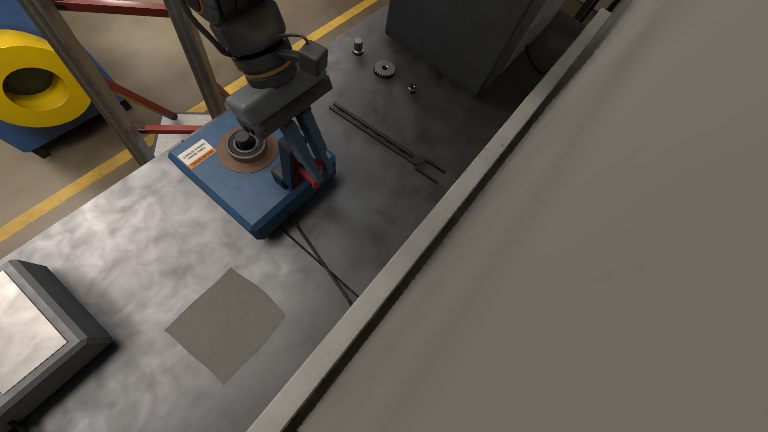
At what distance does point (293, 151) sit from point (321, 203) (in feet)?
1.13

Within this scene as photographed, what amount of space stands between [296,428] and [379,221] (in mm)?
485

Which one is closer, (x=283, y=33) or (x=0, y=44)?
(x=283, y=33)

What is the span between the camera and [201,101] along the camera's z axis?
1.85 meters

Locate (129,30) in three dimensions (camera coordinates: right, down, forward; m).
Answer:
(-1.732, -1.262, 1.983)

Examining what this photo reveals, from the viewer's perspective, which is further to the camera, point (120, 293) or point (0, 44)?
point (0, 44)

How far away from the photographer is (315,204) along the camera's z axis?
78.3 cm

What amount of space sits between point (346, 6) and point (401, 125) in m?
2.07

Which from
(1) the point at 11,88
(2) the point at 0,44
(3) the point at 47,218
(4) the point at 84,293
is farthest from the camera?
(3) the point at 47,218

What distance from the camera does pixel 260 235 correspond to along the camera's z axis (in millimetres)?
688

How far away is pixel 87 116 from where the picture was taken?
5.215 feet

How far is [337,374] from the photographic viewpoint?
0.63 metres

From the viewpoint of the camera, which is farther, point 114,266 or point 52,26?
point 52,26

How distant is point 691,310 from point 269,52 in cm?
38.5

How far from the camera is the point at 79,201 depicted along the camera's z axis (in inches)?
60.00

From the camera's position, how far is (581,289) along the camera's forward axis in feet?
0.31

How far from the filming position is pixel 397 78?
0.99m

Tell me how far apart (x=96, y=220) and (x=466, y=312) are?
2.932 ft

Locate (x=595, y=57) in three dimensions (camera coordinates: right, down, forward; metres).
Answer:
(0.497, -0.372, 0.685)

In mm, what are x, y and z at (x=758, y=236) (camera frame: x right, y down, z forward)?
(75, 4, 58)

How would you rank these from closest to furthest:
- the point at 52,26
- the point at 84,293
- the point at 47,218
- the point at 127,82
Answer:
the point at 84,293
the point at 52,26
the point at 47,218
the point at 127,82

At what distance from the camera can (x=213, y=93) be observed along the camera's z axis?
109.3cm

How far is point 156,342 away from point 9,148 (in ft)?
6.31
